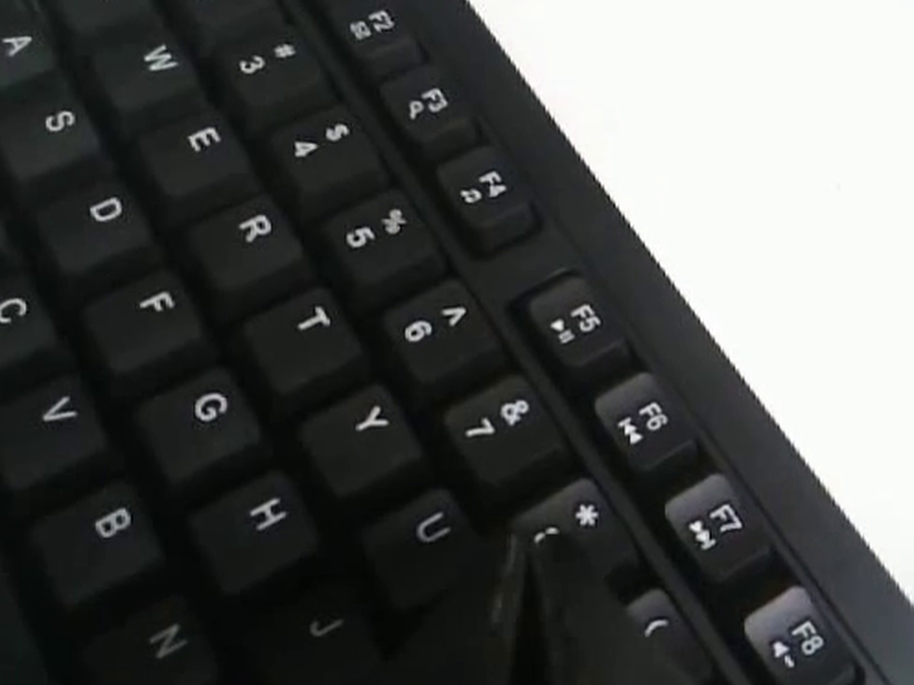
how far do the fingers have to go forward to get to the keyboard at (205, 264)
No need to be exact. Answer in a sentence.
Ignoring sideways offset, the keyboard is ahead of the fingertips along the approach axis by 39 millimeters.
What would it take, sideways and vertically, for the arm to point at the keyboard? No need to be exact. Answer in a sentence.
Depth aside, aligning with the keyboard needs a move of 49 millimeters left and 43 millimeters up.
